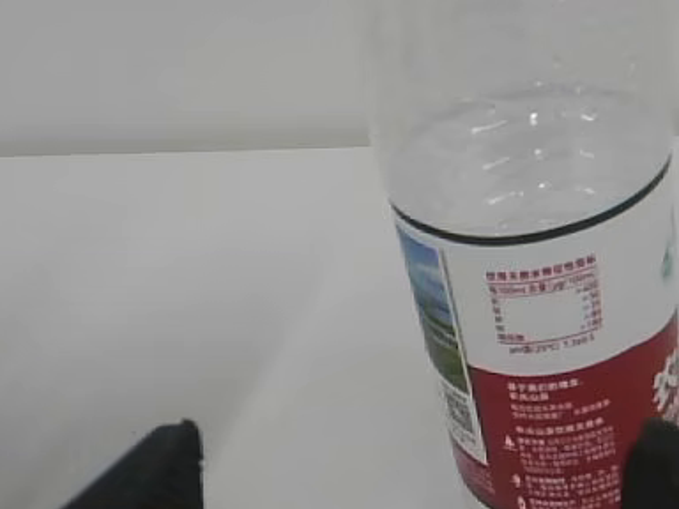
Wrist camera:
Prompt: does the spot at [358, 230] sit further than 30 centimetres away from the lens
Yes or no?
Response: Yes.

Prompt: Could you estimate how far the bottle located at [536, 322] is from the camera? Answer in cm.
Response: About 17.8 centimetres.

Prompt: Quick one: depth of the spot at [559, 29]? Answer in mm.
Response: About 414 millimetres.

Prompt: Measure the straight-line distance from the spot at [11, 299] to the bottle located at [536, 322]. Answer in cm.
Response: About 33.6 centimetres.

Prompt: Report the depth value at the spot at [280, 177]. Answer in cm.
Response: About 47.7 centimetres.

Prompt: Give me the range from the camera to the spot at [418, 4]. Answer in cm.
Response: About 43.5 centimetres.

